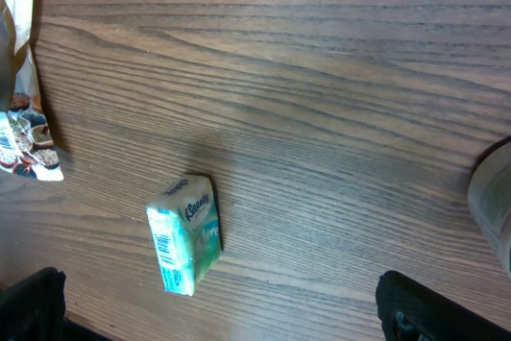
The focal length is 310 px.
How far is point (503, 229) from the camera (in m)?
0.133
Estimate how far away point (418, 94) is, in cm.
16.7
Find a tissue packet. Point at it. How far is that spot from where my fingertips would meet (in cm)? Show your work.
Where the fingertips would meet: pixel (227, 285), depth ≈ 9.5 cm
Tissue packet: pixel (183, 216), depth ≈ 20.2 cm
Ahead = object depth − fingertip depth = 20.2 − 9.5 = 10.7 cm
Right of the fingertips ≈ -2.9 cm
Down from the fingertips ≈ -0.6 cm
Distance = √(ahead² + right² + down²) = √(10.7² + (-2.9)² + (-0.6)²) = 11.1 cm
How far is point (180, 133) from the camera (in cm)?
22.9
